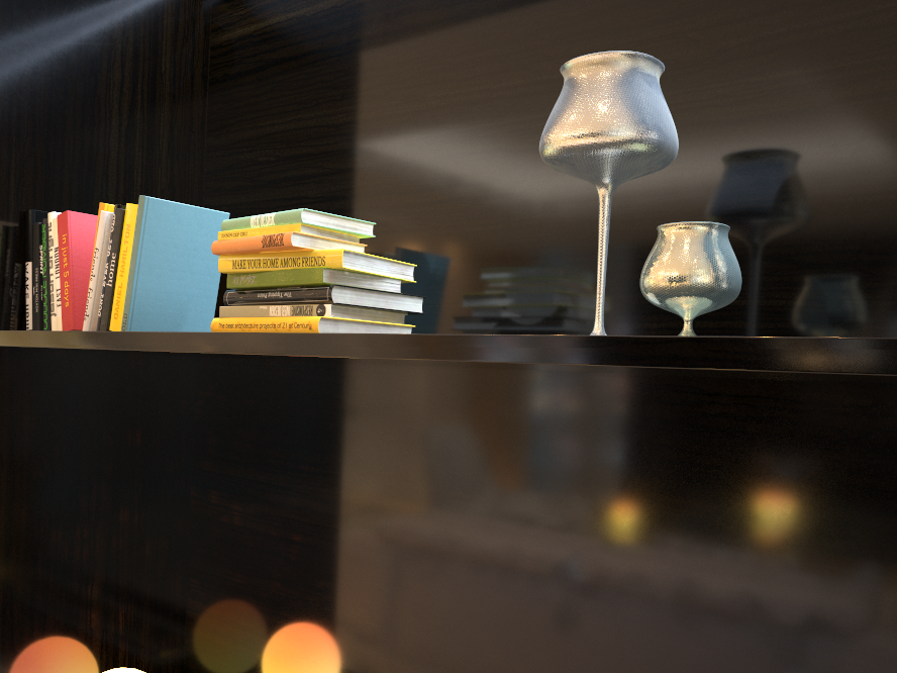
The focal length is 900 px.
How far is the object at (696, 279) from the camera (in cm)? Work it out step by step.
Edge pixels: (690, 221), (690, 337)
True size ≈ 14.6 cm
Apparent size = 337 − 221 = 116 px
Distance from the camera = focal length × true size ÷ apparent size = 900 × 14.6 ÷ 116 = 113.3 cm
